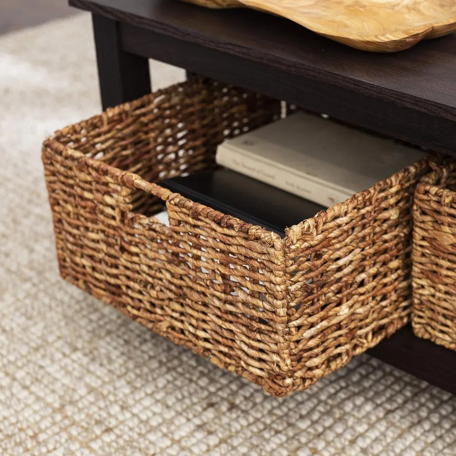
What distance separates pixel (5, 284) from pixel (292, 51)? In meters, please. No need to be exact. Approximately 0.59 m.
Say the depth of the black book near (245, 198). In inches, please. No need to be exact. The black book near (245, 198) sits about 55 in away.
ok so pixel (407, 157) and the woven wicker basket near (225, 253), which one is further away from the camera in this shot Pixel (407, 157) is further.
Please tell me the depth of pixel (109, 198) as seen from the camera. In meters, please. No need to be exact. Somewhere near 1.32 m.
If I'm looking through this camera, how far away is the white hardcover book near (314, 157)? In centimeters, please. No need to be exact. The depth is 144 cm.
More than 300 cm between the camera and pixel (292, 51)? no
